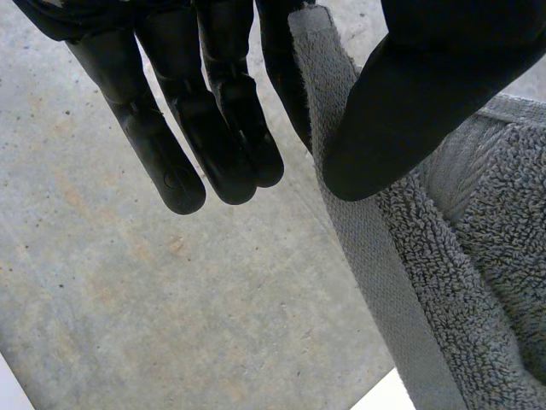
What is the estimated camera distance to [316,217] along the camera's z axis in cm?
64.2

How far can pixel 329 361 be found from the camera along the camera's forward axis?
1.932ft

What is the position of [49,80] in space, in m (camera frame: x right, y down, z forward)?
(-0.438, -0.249, 0.649)

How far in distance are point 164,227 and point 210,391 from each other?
0.960 feet

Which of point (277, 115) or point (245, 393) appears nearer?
point (245, 393)

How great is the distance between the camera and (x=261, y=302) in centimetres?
59.8

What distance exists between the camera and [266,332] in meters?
0.589

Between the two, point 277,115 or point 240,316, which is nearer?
point 240,316

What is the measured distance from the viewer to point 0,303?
21.95 inches

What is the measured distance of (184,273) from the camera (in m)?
0.596

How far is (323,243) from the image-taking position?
2.074ft

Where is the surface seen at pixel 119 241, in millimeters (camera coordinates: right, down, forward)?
(-275, 60, 597)

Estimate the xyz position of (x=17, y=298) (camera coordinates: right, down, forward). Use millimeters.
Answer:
(-434, 153, 562)

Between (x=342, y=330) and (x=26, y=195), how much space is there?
619mm

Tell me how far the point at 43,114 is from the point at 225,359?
1.860 ft

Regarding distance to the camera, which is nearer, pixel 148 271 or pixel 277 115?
pixel 148 271

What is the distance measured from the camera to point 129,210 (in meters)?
0.610

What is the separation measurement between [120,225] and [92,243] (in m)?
0.056

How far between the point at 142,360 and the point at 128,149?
14.94 inches

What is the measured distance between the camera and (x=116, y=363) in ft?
1.820

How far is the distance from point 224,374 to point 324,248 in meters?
0.282
